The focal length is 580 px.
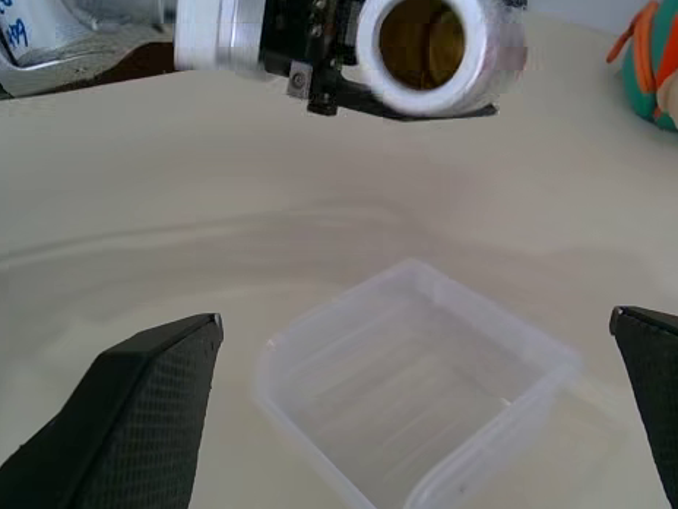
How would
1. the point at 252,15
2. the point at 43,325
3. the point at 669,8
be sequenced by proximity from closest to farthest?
the point at 252,15, the point at 43,325, the point at 669,8

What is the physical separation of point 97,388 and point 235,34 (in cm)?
18.8

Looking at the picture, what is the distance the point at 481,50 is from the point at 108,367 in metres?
0.145

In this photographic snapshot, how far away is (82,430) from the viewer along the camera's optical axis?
0.065 metres

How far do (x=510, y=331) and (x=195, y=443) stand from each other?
224 millimetres

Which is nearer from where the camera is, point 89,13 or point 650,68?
point 89,13

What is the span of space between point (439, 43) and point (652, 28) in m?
0.482

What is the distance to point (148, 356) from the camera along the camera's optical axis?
3.02 inches

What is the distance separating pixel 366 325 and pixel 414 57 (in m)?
0.154

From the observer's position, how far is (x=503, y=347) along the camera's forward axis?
0.981ft

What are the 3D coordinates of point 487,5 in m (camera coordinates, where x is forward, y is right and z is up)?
(0.176, 0.045, 0.076)

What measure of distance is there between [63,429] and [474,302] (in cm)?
24.6

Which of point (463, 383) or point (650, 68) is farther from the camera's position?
point (650, 68)

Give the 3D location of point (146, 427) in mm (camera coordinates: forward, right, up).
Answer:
(71, -23, -21)

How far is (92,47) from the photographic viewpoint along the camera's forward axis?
278 mm

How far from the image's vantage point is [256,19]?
0.226 metres

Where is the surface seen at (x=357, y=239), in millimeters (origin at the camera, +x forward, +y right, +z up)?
(401, 13, 11)

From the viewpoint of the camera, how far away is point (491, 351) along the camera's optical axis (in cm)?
30.2

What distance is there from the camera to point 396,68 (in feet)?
0.637

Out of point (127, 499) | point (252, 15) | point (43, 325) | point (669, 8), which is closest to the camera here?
point (127, 499)

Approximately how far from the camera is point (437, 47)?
0.191 m

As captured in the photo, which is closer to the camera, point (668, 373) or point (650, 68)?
point (668, 373)

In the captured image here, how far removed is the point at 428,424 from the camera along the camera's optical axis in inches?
10.52
